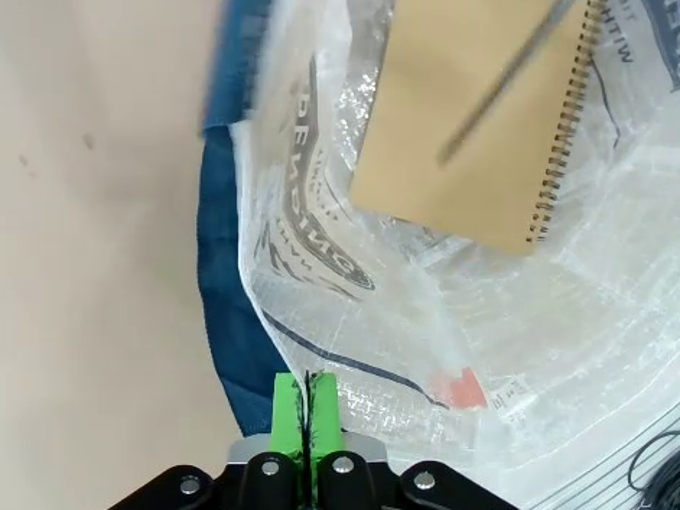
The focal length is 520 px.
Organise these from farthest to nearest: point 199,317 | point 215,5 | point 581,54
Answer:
point 199,317
point 215,5
point 581,54

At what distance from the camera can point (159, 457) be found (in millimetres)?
429

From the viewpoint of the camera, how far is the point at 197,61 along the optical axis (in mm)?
364

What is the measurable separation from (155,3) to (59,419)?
0.365 meters

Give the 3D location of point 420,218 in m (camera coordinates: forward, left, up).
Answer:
(0.373, -0.058, 0.026)

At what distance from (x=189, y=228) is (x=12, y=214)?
0.155m

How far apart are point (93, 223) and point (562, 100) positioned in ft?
1.168

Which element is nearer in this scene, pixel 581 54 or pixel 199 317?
pixel 581 54

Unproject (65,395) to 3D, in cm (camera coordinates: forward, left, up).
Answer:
(40.7, 24.3, -12.2)

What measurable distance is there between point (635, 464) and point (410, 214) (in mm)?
640

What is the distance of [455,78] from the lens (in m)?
0.334

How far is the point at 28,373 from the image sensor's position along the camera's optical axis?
0.399m

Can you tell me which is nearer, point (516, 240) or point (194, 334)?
point (516, 240)

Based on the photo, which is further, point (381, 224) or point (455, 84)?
point (381, 224)

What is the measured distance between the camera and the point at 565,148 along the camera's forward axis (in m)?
0.330

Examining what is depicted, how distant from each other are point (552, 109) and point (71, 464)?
0.504 m

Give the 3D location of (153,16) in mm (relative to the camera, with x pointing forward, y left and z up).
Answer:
(352, 139, 183)

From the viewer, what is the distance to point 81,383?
16.00 inches

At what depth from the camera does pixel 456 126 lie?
34.5 cm

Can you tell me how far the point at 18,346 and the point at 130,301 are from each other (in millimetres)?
120

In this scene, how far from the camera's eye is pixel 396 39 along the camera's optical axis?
33.3 centimetres

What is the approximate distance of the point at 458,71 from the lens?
0.332 metres

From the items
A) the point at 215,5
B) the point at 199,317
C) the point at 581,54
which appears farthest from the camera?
the point at 199,317
